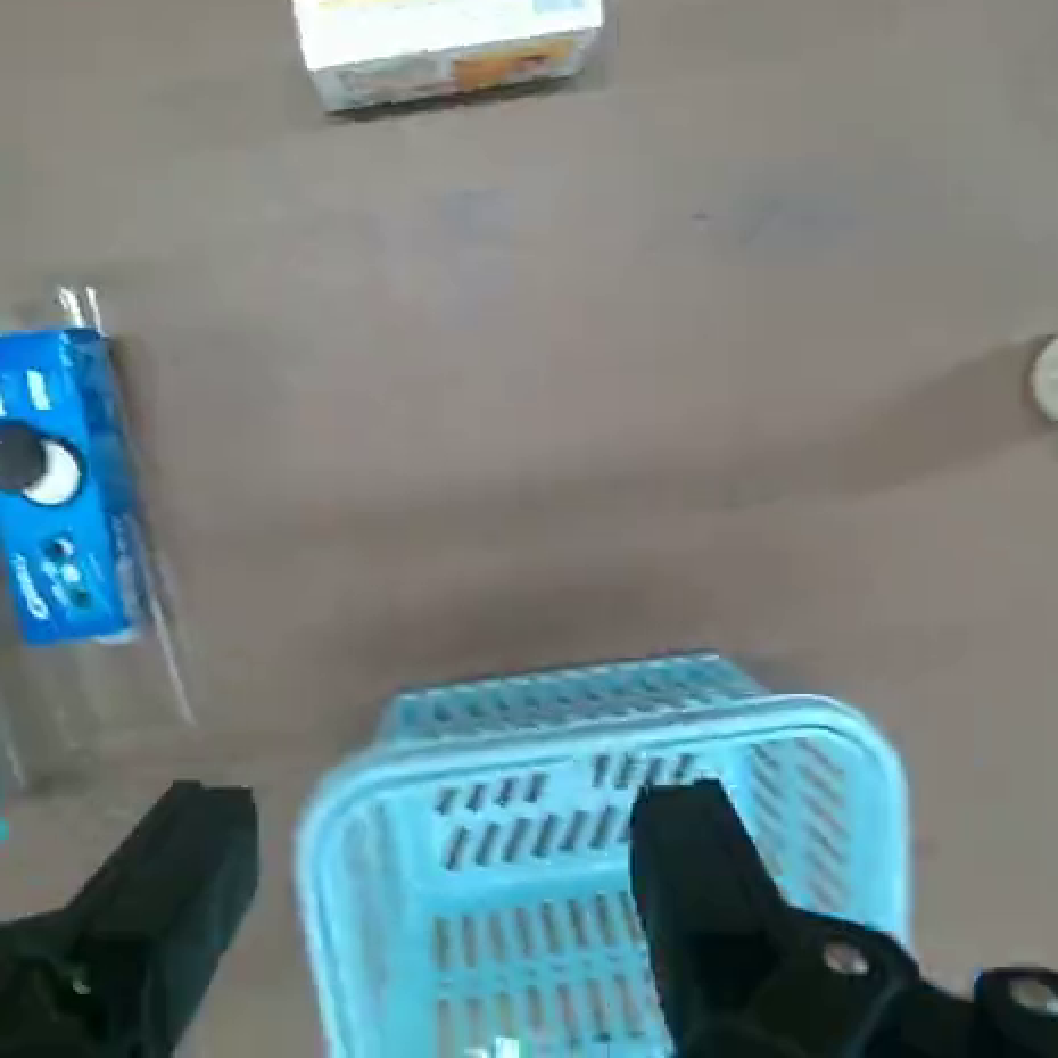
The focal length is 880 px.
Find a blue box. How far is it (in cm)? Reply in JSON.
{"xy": [42, 385], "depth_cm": 48.0}
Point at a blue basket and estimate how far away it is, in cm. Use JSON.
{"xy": [463, 852], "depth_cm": 64.8}
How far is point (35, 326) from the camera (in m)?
0.55
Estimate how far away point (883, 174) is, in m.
0.57
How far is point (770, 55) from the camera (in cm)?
55.2
